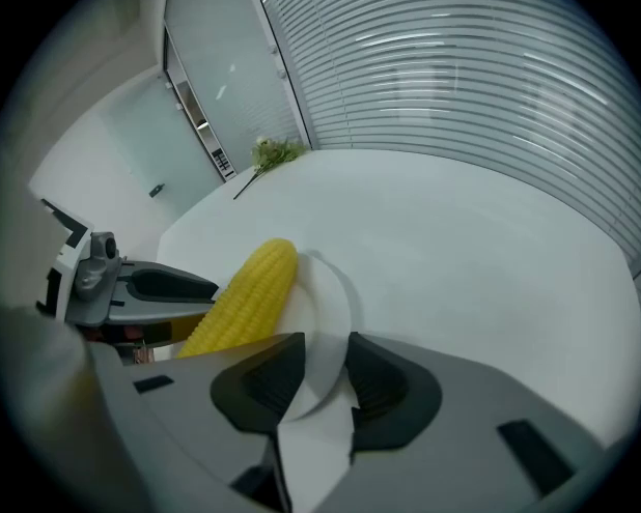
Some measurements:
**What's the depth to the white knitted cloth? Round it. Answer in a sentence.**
I can't answer that: there isn't a white knitted cloth in the photo.

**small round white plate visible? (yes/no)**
yes

